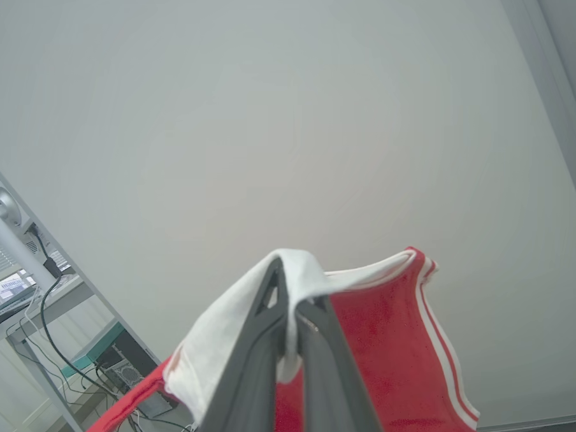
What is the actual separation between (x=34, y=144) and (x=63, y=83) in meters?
0.16

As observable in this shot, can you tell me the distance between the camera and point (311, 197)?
48.7cm

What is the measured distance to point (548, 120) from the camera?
36.3cm

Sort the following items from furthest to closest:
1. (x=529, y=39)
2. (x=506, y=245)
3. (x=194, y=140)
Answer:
1. (x=194, y=140)
2. (x=506, y=245)
3. (x=529, y=39)

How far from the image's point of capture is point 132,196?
593 mm

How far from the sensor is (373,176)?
447 mm

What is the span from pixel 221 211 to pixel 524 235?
0.46 m

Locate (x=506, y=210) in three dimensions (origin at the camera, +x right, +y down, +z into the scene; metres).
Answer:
(0.291, -0.007, 0.415)

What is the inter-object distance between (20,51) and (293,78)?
0.52 metres

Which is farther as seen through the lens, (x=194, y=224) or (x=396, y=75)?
(x=194, y=224)

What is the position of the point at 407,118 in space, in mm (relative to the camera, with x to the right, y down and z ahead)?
(155, -127, 405)

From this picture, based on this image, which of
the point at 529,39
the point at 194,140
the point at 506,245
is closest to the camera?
the point at 529,39

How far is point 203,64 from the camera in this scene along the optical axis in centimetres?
45.4

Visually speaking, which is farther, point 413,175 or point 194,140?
point 194,140

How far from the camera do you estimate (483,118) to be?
1.250ft

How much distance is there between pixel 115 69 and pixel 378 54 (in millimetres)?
411

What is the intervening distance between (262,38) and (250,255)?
34.7 cm

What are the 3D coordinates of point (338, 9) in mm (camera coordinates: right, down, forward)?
(62, -255, 380)

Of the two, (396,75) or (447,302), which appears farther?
(447,302)

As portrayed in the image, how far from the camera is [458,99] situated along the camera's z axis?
0.38 meters

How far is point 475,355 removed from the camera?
0.52 m

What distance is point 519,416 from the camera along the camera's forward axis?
53.8 cm

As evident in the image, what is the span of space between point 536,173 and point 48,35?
0.77 meters
